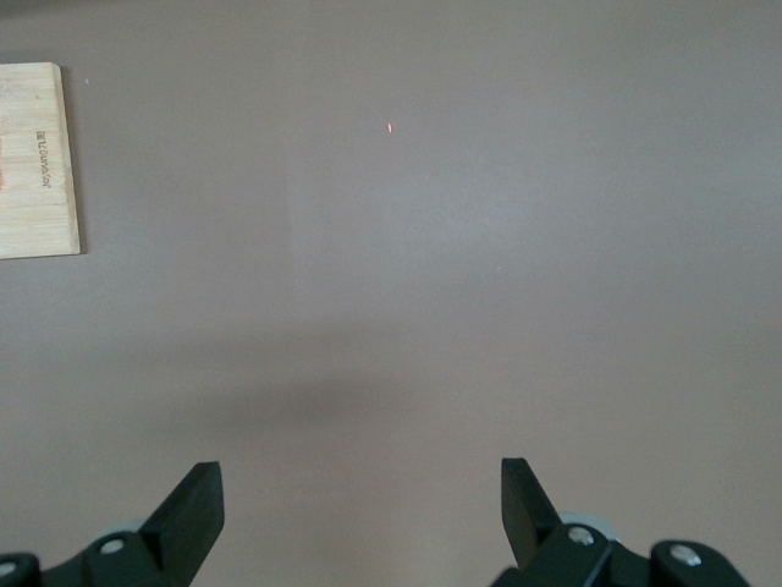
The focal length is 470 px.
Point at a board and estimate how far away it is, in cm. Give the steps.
Pixel: (39, 226)
Opposite edges: (39, 64), (39, 256)
Apparent size = 256 - 64 = 192 px
Physical size: about 23.7 cm
Distance = focal length * physical size / apparent size = 470 * 23.7 / 192 = 58.0 cm
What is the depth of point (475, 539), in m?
0.648
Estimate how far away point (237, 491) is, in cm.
63.9
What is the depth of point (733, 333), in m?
0.632
